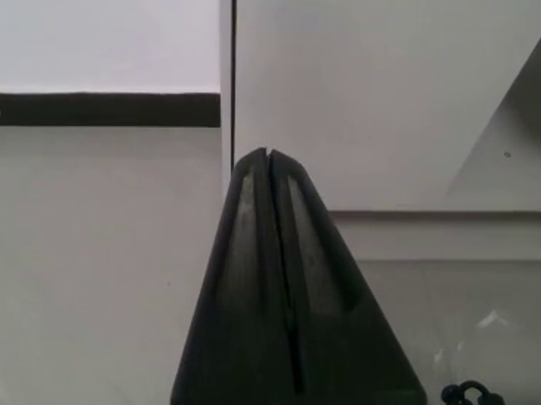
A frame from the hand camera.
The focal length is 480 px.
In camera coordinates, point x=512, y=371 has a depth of 630 millimetres.
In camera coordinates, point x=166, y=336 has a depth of 607 millimetres.
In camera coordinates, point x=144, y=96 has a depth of 736 millimetres.
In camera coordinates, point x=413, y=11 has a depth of 365 millimetres.
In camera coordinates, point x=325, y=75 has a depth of 409 millimetres.
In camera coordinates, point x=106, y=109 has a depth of 746 millimetres.
